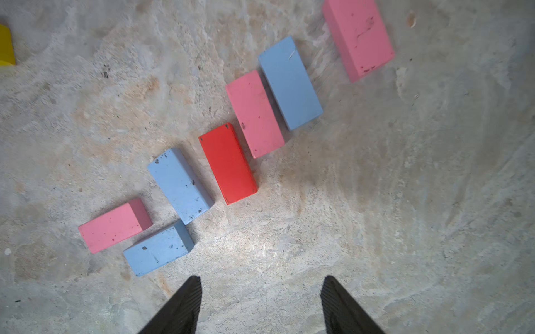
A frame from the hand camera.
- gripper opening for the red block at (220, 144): 3.0 centimetres
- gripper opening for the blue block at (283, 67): 2.9 centimetres
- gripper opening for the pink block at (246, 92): 2.8 centimetres
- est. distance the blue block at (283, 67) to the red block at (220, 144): 7.6 centimetres
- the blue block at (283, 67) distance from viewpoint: 14.6 centimetres
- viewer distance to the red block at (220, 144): 16.0 centimetres
